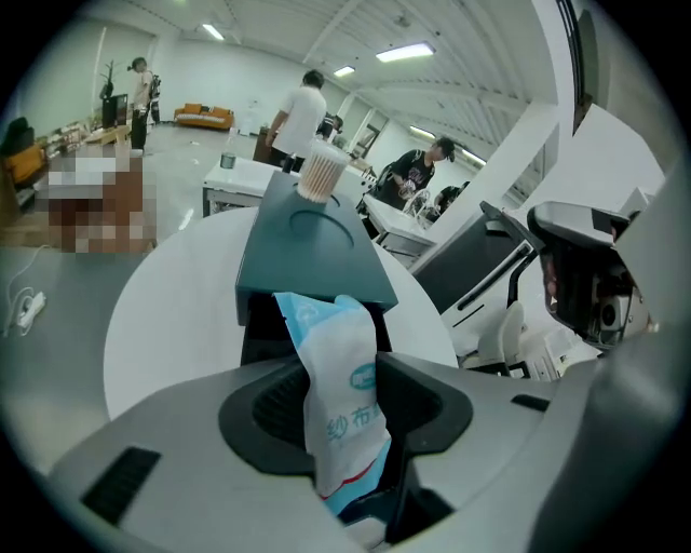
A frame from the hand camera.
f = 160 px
How do pixel [246, 304] and pixel [438, 331] compare, which is closer to the camera?
(a) pixel [246, 304]
(b) pixel [438, 331]
(a)
Compare the depth of pixel [302, 211] and pixel [239, 301]. Which is farther?
(a) pixel [239, 301]
(b) pixel [302, 211]
(b)
For this image, determine the depth of pixel [285, 176].
(a) 7cm
(b) 25cm
(c) 13cm
(b)
Based on this photo, what's the distance between pixel [243, 190] and pixel [302, 211]?
(a) 47cm
(b) 33cm
(c) 95cm
(d) 67cm
(d)
